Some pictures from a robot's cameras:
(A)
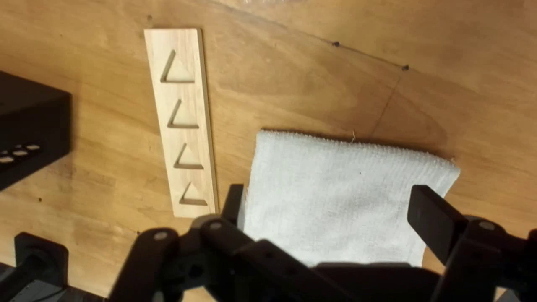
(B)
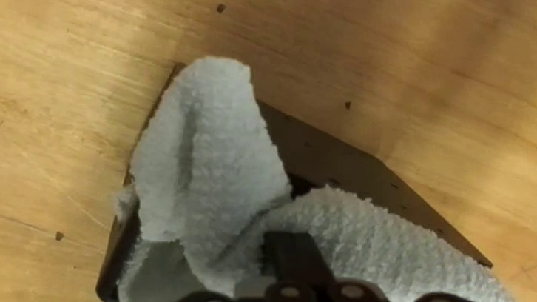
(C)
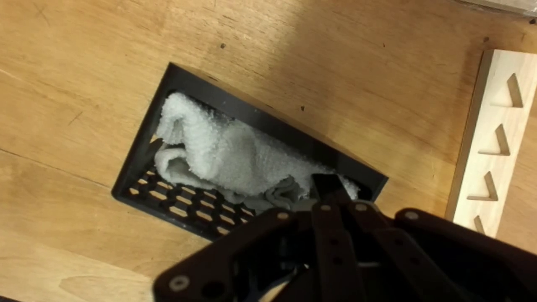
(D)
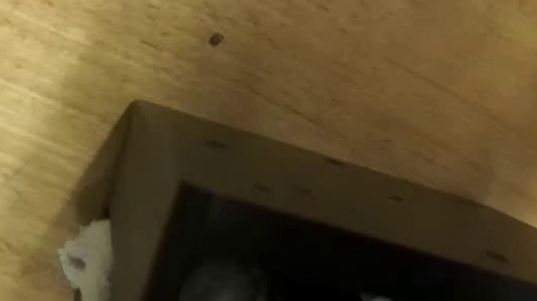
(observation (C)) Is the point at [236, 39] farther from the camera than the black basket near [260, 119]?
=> yep
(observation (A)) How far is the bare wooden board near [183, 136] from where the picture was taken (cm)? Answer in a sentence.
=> I'd estimate 34 cm.
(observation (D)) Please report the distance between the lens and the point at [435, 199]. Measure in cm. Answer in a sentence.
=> That's 24 cm.
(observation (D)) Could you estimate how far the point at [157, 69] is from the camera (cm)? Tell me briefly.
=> Maybe 25 cm.
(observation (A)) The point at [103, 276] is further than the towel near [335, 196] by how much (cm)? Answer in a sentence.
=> The point at [103, 276] is 13 cm farther back.
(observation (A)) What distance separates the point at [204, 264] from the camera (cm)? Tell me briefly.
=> Roughly 11 cm.
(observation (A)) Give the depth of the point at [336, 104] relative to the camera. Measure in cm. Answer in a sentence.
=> I'd estimate 31 cm.
